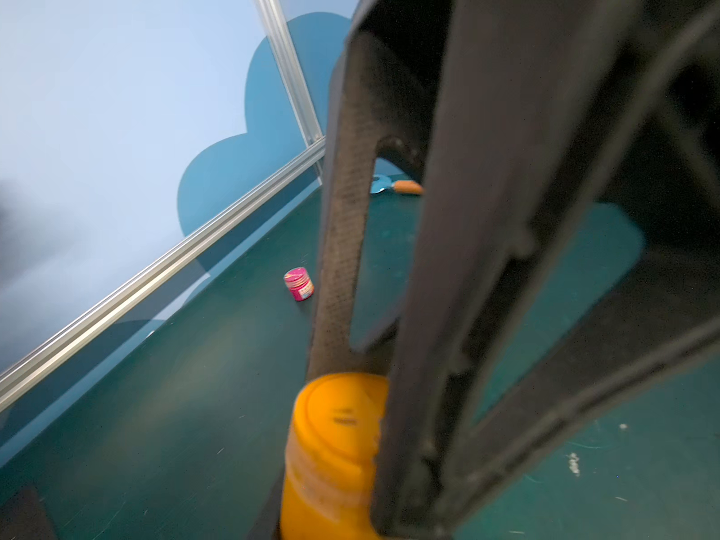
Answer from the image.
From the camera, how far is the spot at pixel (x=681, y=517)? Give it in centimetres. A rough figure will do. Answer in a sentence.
The camera's distance to the spot at pixel (x=681, y=517) comes out to 17 cm.

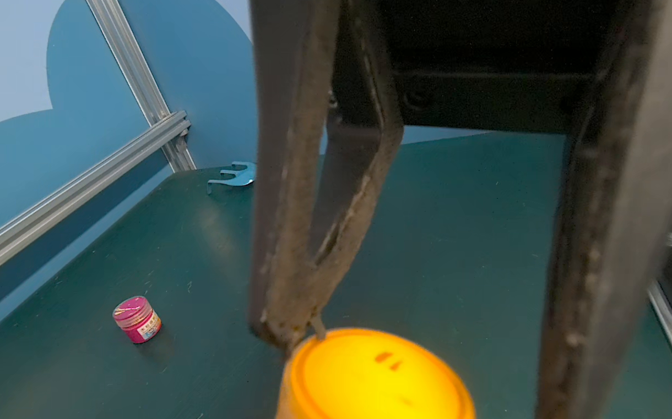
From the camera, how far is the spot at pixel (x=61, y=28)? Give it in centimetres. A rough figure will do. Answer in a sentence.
The camera's distance to the spot at pixel (x=61, y=28) comes out to 59 cm.

